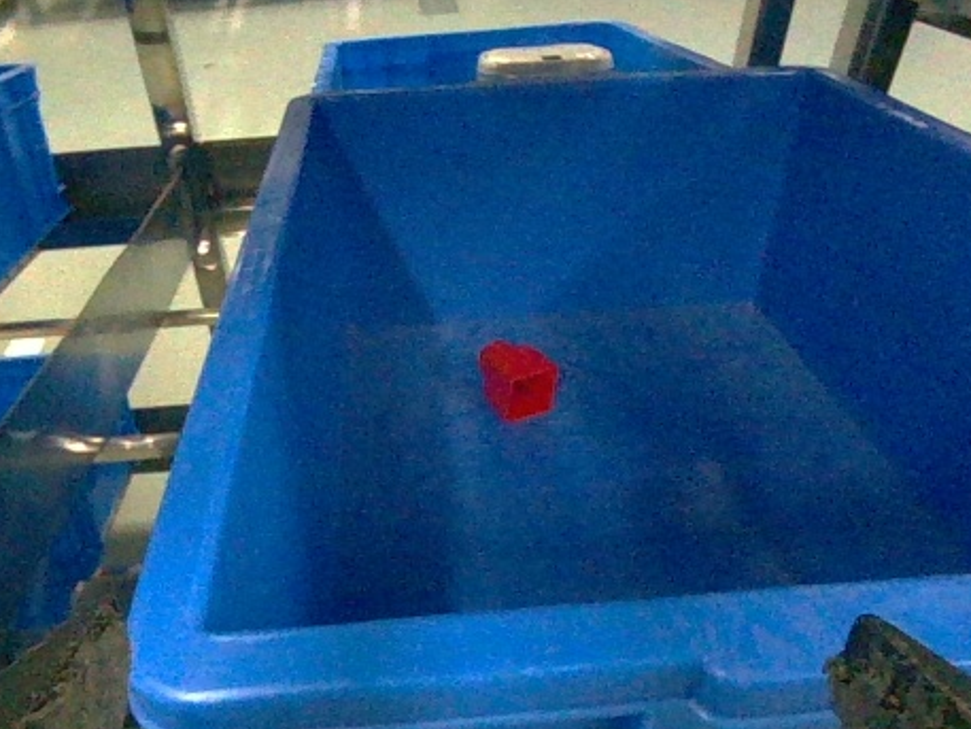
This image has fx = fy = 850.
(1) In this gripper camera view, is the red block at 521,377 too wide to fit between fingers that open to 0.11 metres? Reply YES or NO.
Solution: NO
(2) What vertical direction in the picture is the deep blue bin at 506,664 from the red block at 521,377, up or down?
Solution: down
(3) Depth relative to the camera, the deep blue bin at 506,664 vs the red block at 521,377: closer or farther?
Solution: closer
